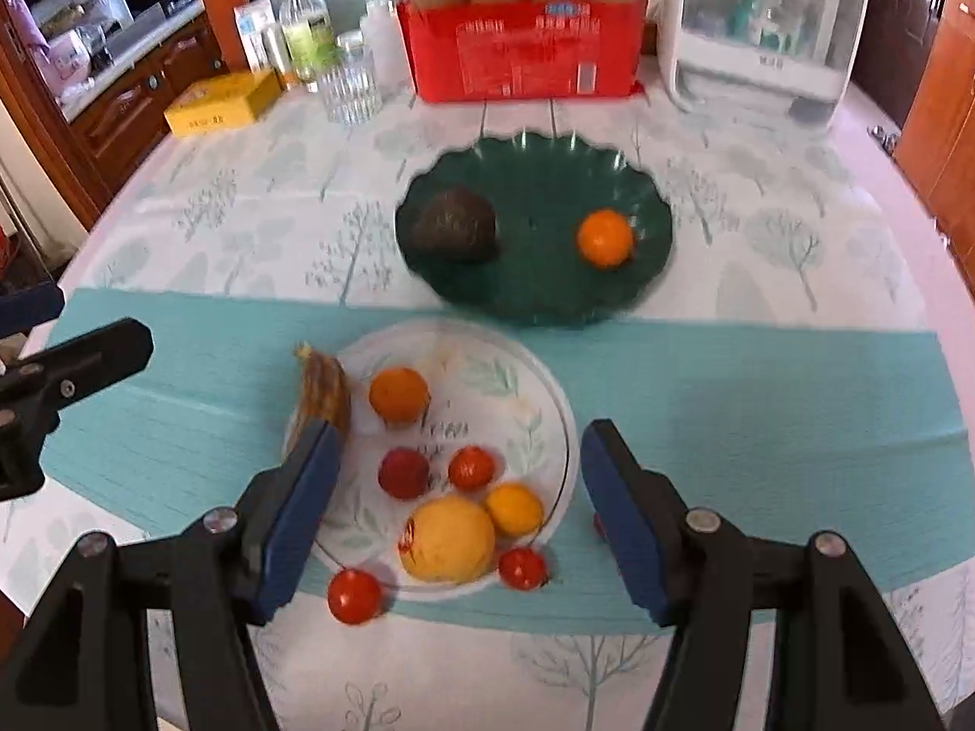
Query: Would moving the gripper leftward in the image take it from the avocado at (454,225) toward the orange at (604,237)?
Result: no
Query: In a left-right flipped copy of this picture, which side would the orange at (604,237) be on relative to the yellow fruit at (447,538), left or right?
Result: left
